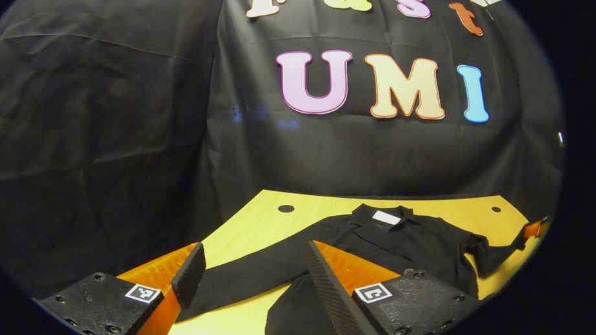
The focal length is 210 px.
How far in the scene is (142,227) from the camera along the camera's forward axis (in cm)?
47.9

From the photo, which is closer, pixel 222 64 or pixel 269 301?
pixel 269 301

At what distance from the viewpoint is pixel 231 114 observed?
2.822 feet

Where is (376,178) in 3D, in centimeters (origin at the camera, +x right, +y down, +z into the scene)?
(31.8, 5.7, 78.4)

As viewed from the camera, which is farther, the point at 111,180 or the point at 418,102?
the point at 418,102

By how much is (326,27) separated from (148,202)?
3.371 ft

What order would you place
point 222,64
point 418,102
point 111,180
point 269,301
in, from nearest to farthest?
point 269,301, point 111,180, point 418,102, point 222,64

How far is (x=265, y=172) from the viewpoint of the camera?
2.917 ft

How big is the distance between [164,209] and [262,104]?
2.015 feet

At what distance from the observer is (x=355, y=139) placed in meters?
0.77

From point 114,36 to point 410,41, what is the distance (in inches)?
42.75

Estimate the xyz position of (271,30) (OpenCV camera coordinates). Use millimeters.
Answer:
(-85, -698, 724)

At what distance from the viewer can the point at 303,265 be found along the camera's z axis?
0.36m

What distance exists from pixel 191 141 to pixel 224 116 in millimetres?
214

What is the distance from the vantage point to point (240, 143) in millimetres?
886

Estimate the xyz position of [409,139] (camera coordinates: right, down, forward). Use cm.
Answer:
(44.6, -10.9, 71.4)

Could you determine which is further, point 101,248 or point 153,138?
point 153,138

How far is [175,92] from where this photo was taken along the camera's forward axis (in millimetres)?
604

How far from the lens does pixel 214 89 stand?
0.82 meters

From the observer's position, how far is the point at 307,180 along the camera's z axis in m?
0.85

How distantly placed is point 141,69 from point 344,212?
82.5 cm

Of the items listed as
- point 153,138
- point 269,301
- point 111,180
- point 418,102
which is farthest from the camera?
point 418,102

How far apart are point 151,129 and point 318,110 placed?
2.029 feet
